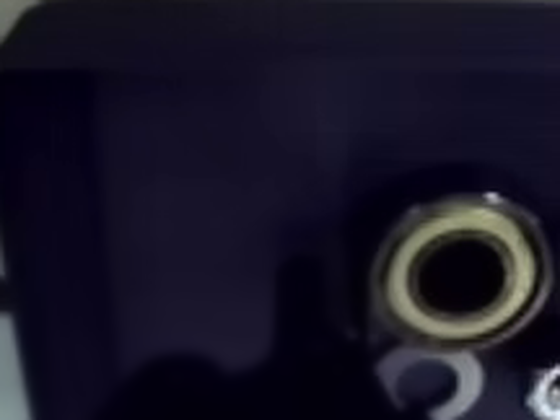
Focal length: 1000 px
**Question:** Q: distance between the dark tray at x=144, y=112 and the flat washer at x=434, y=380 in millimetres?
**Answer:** About 80mm

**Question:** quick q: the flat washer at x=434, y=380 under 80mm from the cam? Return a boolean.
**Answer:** False

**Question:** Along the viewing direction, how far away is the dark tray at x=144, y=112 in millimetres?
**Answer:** About 174mm

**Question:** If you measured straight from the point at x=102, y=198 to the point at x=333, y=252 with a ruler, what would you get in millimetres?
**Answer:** About 44mm

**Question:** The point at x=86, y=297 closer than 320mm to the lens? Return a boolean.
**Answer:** True

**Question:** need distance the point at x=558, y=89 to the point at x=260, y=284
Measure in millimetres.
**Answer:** About 67mm

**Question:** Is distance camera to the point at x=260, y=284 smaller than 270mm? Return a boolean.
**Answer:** True

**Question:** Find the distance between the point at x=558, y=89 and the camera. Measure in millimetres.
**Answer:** About 171mm

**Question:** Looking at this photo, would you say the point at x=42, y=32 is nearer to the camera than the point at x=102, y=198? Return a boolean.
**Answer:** True

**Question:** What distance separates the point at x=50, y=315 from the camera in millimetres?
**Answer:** About 169mm

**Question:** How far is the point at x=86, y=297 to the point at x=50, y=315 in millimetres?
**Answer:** About 13mm

